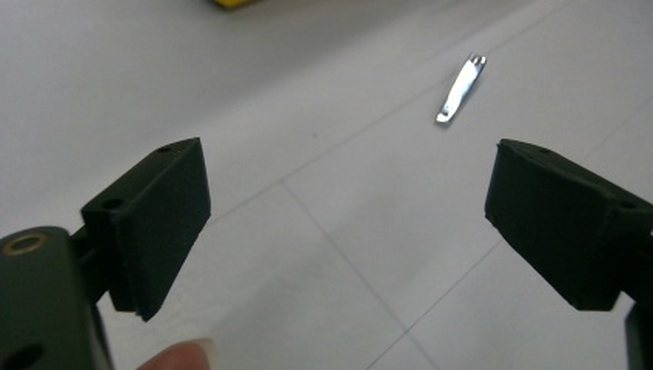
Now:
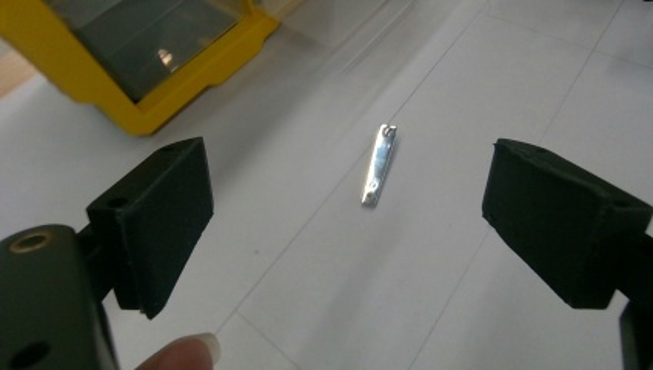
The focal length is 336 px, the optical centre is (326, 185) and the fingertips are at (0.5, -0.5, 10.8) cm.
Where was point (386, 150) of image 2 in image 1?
[472, 78]
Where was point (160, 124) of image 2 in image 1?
[245, 0]
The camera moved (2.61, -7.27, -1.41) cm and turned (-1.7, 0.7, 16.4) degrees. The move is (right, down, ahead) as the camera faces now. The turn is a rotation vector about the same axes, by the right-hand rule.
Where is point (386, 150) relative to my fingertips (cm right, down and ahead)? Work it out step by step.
In image 1: (472, 78)
Lens distortion: small
Without the rotation = (472, 78) rotated by (1.7, -0.7, -16.4) degrees = (431, 31)
Parallax in y = 31 - 150 = -119 px
Pixels from centre = 31 - 185 = -154 px
Depth = (focal length * move down - pixels from centre * move ahead) / parallax = (336 * (-7.27) - (-154) * (-1.41)) / (-119) = (-2442.72 - 217.14) / (-119) = -2659.86 / (-119) = 22.4 cm
Right of the camera = (x - centre x) * depth / focal length = (386 - 326) * 22.4 / 336 = 4.0 cm
Down from the camera = (y - centre y) * depth / focal length = (150 - 185) * 22.4 / 336 = -2.3 cm
From the fingertips = (right, down, depth) - fingertips = (4.0, -2.3, 22.4) - (0.5, -0.5, 10.8) = (3.5, -1.8, 11.6) cm
Between the fingers? no
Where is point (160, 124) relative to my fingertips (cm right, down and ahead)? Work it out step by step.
In image 1: (245, 0)
Lens distortion: small
Without the rotation = (245, 0) rotated by (1.7, -0.7, -16.4) degrees = (188, 18)
Parallax in y = 18 - 124 = -106 px
Pixels from centre = 18 - 185 = -167 px
Depth = (focal length * move down - pixels from centre * move ahead) / parallax = (336 * (-7.27) - (-167) * (-1.41)) / (-106) = (-2442.72 - 235.47) / (-106) = -2678.19 / (-106) = 25.3 cm
Right of the camera = (x - centre x) * depth / focal length = (160 - 326) * 25.3 / 336 = -12.5 cm
Down from the camera = (y - centre y) * depth / focal length = (124 - 185) * 25.3 / 336 = -4.6 cm
From the fingertips = (right, down, depth) - fingertips = (-12.5, -4.6, 25.3) - (0.5, -0.5, 10.8) = (-13.0, -4.1, 14.5) cm
Between the fingers? no
